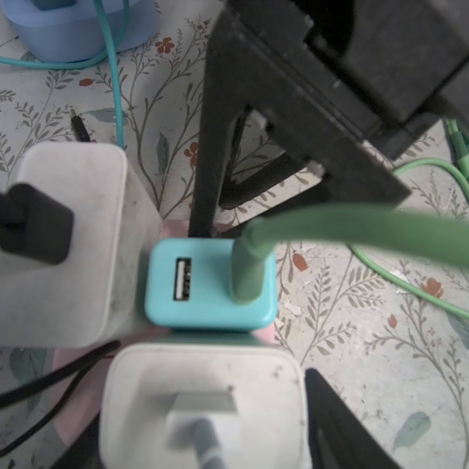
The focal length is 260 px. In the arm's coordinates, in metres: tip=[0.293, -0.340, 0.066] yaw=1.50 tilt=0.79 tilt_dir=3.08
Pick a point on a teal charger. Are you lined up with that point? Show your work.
Teal charger: pixel (189, 300)
Where the gripper would land, going straight down: (220, 366)
Offset right in the image ≈ -0.009 m
Offset up in the image ≈ 0.025 m
Image right, in the arm's axes = (cos(yaw), sin(yaw)) = (cos(1.50), sin(1.50)) = (0.071, 0.997)
Image up, in the arm's axes = (-sin(yaw), cos(yaw)) = (-0.997, 0.071)
Move = offset right × image right + offset up × image up = -0.009 × (0.071, 0.997) + 0.025 × (-0.997, 0.071) = (-0.026, -0.007) m
New position = tip + move = (0.293, -0.340) + (-0.026, -0.007) = (0.267, -0.347) m
Length of the move = √((-0.026)² + (-0.007)²) = 0.027 m
Lined up (within 0.02 m)? 0.027 ≥ 0.02, so no
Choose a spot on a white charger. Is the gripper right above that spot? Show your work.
White charger: pixel (74, 303)
Where the gripper would land, going straight down: (220, 366)
Offset right in the image ≈ -0.038 m
Offset up in the image ≈ 0.024 m
Image right, in the arm's axes = (cos(yaw), sin(yaw)) = (cos(1.50), sin(1.50)) = (0.071, 0.997)
Image up, in the arm's axes = (-sin(yaw), cos(yaw)) = (-0.997, 0.071)
Move = offset right × image right + offset up × image up = -0.038 × (0.071, 0.997) + 0.024 × (-0.997, 0.071) = (-0.027, -0.036) m
New position = tip + move = (0.293, -0.340) + (-0.027, -0.036) = (0.266, -0.376) m
Length of the move = √((-0.027)² + (-0.036)²) = 0.045 m
Lined up (within 0.02 m)? 0.045 ≥ 0.02, so no
